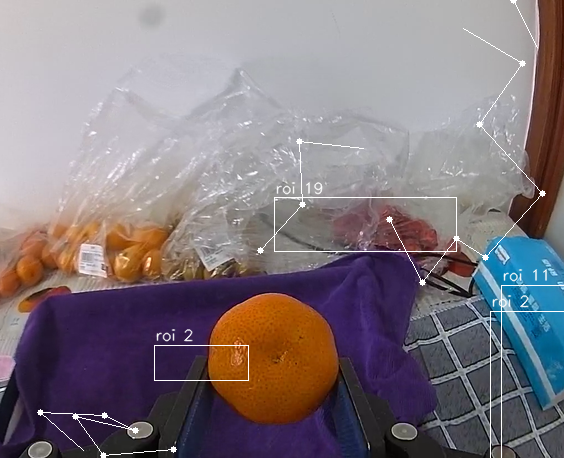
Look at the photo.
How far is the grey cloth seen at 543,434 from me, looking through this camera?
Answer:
17.1 cm
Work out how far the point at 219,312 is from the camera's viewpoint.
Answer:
30.6 cm
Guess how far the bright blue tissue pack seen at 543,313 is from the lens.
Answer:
20.9 cm
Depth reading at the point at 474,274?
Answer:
30.5 cm
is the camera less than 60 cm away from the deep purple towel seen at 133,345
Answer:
yes
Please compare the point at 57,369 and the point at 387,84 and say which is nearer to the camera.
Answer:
the point at 57,369
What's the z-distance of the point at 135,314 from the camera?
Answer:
30.1 cm
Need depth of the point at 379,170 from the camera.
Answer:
26.5 cm
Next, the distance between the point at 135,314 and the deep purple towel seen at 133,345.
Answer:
3.2 cm
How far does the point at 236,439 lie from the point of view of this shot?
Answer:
20.8 cm
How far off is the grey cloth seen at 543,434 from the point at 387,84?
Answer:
40.9 cm
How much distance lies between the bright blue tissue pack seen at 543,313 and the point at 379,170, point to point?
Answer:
17.9 cm
